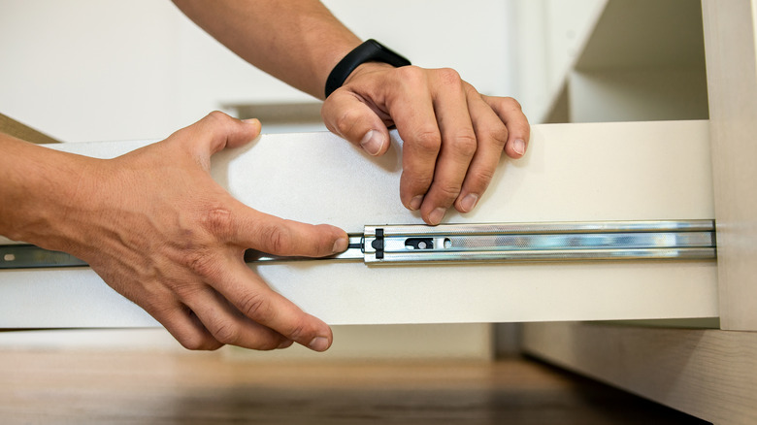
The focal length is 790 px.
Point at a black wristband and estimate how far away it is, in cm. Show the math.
Position in the image: (360, 58)
Opposite edges: (326, 79), (391, 50)
Apparent size = √((391 - 326)² + (79 - 50)²) = 71 px
Real size ≈ 5.2 cm
Depth = focal length × real size / apparent size = 790 × 5.2 / 71 = 57.9 cm
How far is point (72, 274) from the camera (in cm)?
48.7
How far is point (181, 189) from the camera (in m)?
0.446
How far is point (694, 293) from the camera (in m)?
0.467
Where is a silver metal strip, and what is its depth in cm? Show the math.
Position in the image: (542, 241)
Opposite edges: (364, 244), (713, 238)
Apparent size = √((713 - 364)² + (244 - 238)²) = 349 px
Real size ≈ 20.5 cm
Depth = focal length × real size / apparent size = 790 × 20.5 / 349 = 46.4 cm
